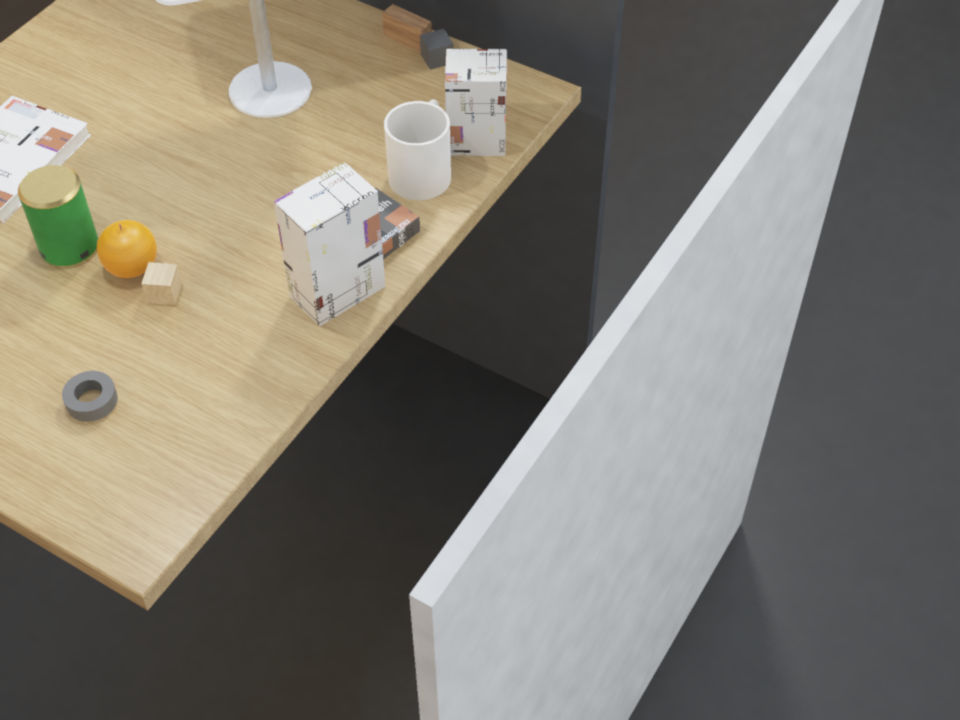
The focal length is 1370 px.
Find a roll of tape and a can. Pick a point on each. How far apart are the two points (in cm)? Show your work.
Roll of tape: at (94, 406), depth ≈ 154.8 cm
Can: at (58, 215), depth ≈ 163.6 cm
Difference in the image plane ≈ 23.5 cm
Depth difference = 163.6 - 154.8 = 8.8 cm
Total distance = √(difference in the image plane² + depth difference²) = √(23.5² + 8.8²) = 25.1 cm
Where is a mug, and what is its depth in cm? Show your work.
Location: (421, 160)
Edges: (415, 102), (421, 199)
Size in pixels = √((421 - 415)² + (199 - 102)²) = 97 px
Actual size ≈ 12.4 cm
Depth = focal length × actual size / size in pixels = 1370 × 12.4 / 97 = 175.1 cm
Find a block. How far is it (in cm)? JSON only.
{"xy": [435, 48], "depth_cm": 191.6}
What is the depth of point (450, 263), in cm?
251.0
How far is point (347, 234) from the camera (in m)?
1.570
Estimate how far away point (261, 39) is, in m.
1.831
